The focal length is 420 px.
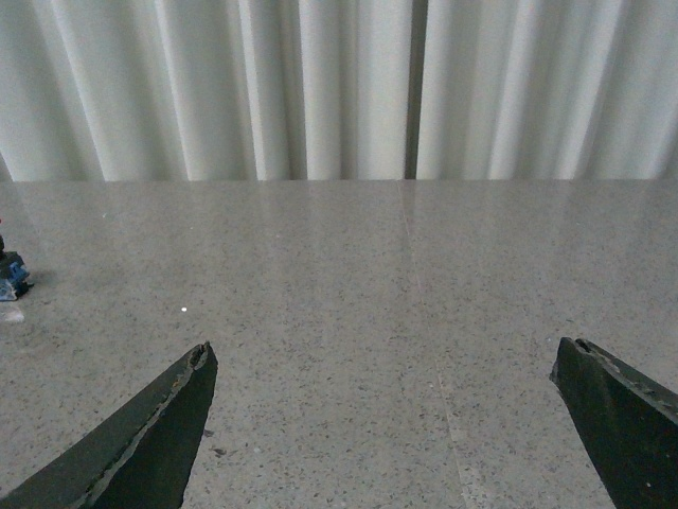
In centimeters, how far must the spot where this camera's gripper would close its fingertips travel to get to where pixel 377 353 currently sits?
24.4

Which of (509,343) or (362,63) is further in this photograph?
(362,63)

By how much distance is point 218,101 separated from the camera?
0.665 m

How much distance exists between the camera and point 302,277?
1.430ft

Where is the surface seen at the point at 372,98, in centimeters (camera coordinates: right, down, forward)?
(5.1, -25.0, 65.2)

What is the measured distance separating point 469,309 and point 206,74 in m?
0.523

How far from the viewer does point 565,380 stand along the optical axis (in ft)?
0.319

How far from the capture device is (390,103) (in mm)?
649

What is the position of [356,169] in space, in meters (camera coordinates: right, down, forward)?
(0.029, -0.155, 0.726)

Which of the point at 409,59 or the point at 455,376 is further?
the point at 409,59

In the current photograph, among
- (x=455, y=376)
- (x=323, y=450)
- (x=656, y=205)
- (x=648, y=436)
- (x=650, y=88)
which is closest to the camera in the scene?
(x=648, y=436)

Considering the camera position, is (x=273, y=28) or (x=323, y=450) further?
(x=273, y=28)

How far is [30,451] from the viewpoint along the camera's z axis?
261 mm

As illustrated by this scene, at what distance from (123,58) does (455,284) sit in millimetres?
587

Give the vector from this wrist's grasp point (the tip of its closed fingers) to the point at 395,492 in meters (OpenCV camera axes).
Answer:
(0.024, 0.110, 0.138)

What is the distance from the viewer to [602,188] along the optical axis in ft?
2.125

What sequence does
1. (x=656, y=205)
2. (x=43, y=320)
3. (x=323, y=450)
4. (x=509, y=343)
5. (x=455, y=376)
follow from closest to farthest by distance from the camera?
(x=323, y=450) → (x=455, y=376) → (x=509, y=343) → (x=43, y=320) → (x=656, y=205)

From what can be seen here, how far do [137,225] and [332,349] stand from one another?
35.0 centimetres

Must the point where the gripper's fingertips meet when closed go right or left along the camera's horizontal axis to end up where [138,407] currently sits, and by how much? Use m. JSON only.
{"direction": "left", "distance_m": 0.044}

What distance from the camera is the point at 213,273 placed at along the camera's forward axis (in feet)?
1.460

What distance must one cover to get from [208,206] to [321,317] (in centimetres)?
30.7

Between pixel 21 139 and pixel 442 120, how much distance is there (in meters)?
0.666

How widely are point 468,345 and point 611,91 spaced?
544 mm

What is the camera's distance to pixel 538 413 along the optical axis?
0.934ft

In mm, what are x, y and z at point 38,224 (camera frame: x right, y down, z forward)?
(-397, -47, 551)

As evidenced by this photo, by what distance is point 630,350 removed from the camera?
337 millimetres

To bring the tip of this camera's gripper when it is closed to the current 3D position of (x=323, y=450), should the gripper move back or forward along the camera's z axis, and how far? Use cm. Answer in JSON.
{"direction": "forward", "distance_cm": 16.2}
